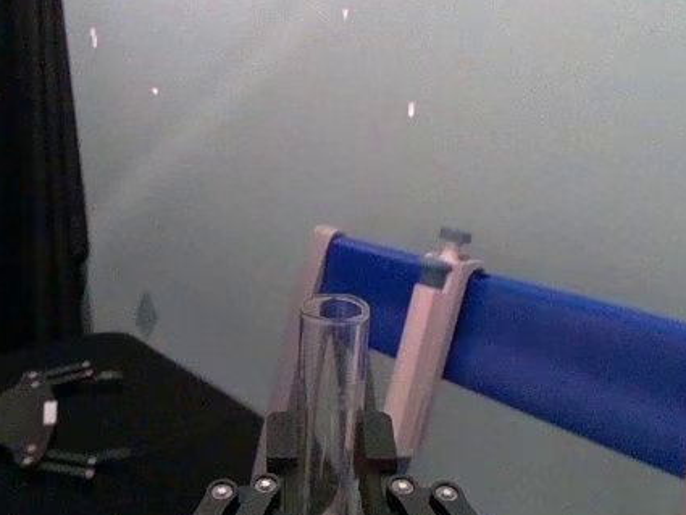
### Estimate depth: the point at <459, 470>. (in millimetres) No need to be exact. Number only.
551

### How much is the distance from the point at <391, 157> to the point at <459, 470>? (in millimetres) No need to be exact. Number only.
273

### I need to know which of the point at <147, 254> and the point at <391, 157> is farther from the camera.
point at <147, 254>

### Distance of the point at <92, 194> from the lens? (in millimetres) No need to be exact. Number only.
1001

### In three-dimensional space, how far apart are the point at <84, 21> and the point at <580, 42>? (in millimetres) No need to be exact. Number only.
780

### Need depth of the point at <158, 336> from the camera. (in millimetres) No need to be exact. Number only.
912

